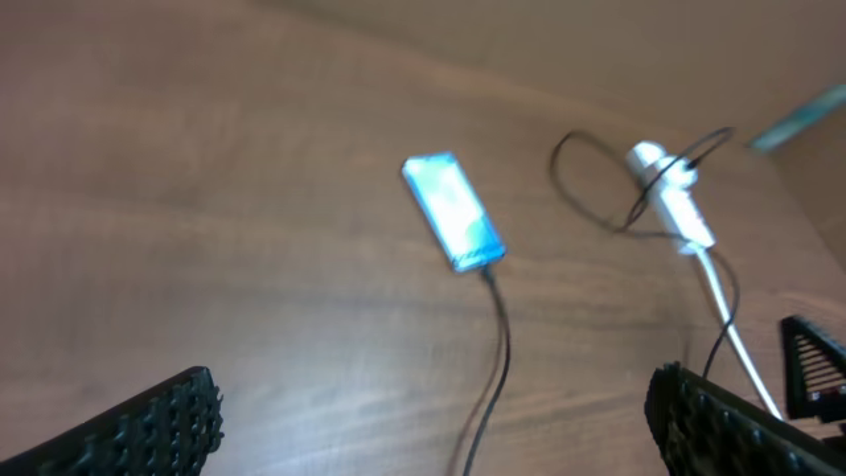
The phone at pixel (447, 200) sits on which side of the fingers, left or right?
Right

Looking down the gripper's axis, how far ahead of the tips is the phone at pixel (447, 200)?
0.423 metres

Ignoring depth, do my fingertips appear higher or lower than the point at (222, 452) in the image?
Higher

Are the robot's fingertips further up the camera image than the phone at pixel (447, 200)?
No

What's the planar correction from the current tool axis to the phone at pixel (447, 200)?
Right: 0.029 metres / down: 0.117 metres

